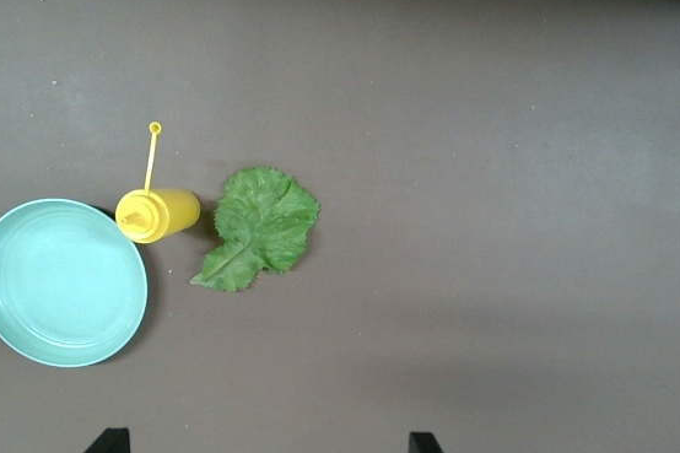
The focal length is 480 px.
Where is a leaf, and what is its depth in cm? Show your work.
Position in the image: (265, 215)
Opposite edges: (237, 288), (282, 173)
Apparent span = sqrt((282 - 237)^2 + (288 - 173)^2) = 123 px
Physical span: about 14.4 cm
Distance from the camera = focal length * physical span / apparent span = 480 * 14.4 / 123 = 56.2 cm
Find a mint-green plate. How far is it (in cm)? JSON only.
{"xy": [60, 276], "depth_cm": 55.9}
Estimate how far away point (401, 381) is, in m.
0.584
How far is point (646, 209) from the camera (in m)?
0.550
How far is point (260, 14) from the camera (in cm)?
52.2
